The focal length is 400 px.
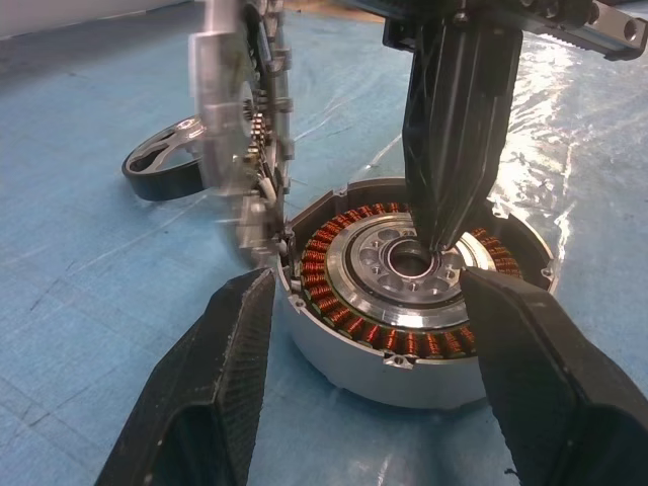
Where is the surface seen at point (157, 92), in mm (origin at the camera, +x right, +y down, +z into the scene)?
(-144, -130, 339)

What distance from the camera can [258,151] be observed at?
10.8cm

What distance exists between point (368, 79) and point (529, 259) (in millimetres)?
270

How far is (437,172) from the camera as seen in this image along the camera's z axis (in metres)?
0.12

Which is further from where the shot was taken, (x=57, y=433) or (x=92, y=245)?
(x=92, y=245)

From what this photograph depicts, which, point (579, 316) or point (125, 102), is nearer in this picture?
point (579, 316)

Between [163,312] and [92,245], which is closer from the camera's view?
[163,312]

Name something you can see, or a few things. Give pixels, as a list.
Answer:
- hinged lid (243, 133)

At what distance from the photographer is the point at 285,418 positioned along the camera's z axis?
0.13 meters

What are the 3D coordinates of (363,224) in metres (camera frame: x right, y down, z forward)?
(0.014, -0.008, 0.152)

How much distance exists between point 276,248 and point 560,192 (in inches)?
7.18

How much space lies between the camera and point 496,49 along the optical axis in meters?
0.11

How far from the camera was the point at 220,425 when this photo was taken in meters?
0.06

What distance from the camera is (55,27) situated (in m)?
0.50

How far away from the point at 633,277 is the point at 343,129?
193mm

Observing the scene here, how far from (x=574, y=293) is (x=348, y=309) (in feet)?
0.35

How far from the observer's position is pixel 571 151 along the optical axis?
0.27 meters

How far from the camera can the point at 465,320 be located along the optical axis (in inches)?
4.71
